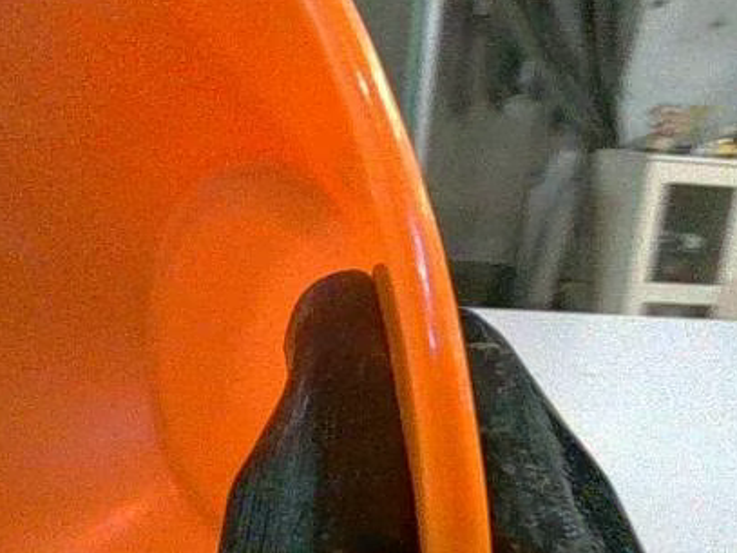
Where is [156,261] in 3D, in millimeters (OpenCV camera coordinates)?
(-45, -3, 154)

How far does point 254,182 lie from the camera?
128mm

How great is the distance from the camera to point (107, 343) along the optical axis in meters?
0.163

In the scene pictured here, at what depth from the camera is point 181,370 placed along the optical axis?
0.154 m

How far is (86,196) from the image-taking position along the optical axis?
0.154 m

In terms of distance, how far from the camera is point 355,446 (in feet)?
0.199

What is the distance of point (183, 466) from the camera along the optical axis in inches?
6.21

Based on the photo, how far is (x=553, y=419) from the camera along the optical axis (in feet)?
0.224

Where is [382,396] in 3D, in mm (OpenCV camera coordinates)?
(1, 11, 65)

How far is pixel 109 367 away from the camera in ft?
0.539

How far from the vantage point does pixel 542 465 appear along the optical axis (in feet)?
0.203
